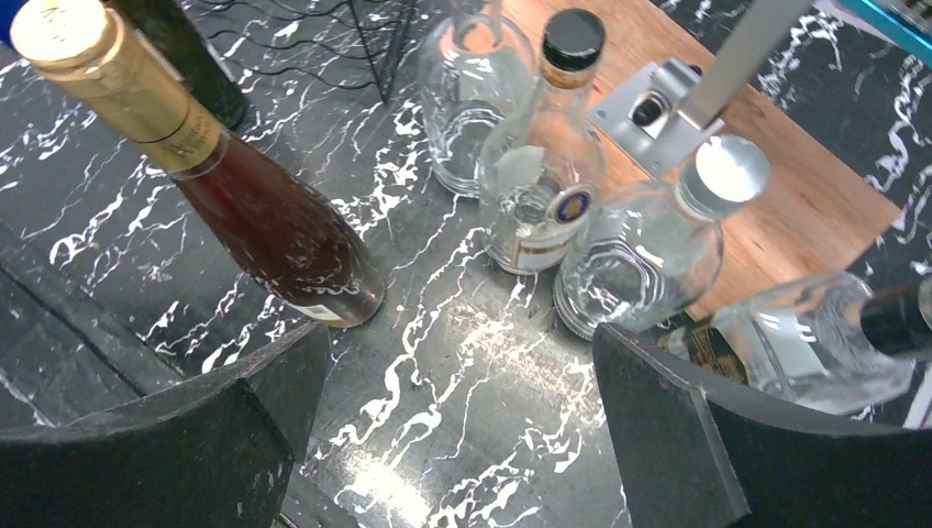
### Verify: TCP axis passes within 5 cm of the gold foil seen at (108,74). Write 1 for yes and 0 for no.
0

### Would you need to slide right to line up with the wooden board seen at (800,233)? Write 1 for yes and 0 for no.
1

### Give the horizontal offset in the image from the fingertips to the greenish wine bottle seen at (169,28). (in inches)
Left by 9.3 in.

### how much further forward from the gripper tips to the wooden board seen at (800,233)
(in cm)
About 22.3 cm.

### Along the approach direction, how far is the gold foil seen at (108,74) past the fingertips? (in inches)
About 2.3 in.

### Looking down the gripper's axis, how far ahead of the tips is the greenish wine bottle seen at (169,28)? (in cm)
About 31.9 cm.

